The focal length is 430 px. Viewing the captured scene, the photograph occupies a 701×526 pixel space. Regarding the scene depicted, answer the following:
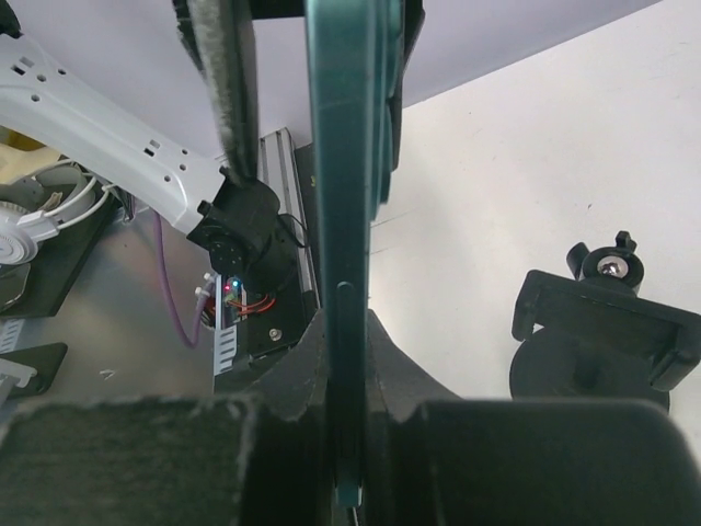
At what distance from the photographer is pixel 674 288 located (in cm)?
36.5

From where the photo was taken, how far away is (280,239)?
49.4cm

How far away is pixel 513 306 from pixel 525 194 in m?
0.144

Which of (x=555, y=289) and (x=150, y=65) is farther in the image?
(x=150, y=65)

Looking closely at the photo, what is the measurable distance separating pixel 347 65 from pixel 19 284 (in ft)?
2.649

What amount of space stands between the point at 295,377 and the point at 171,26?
629 mm

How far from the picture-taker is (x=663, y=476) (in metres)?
0.030

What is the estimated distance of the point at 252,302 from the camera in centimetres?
49.9

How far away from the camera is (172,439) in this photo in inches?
1.27

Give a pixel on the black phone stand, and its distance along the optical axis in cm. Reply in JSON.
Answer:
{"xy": [608, 328], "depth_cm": 19.6}

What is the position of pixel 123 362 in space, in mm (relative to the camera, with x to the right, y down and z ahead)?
(-283, 116, 526)

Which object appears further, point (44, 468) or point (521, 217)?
point (521, 217)

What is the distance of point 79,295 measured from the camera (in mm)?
637

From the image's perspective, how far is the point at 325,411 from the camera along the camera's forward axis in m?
0.077

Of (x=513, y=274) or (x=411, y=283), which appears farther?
(x=411, y=283)

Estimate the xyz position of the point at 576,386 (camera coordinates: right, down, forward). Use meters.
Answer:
(0.178, 0.093, 0.336)

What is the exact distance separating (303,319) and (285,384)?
384mm

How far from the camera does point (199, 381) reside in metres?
0.470
